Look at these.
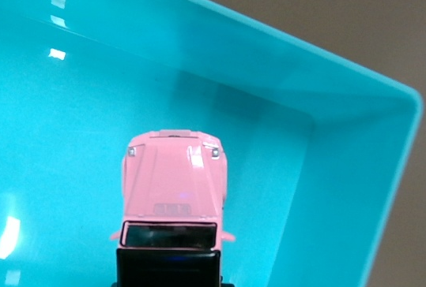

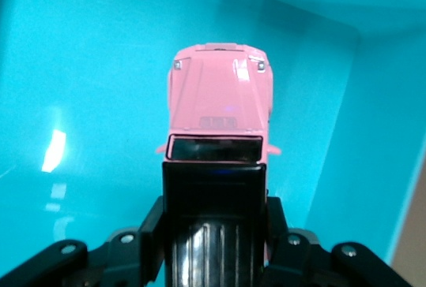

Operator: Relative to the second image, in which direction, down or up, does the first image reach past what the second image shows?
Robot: Up.
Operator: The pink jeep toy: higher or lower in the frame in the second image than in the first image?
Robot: Higher.
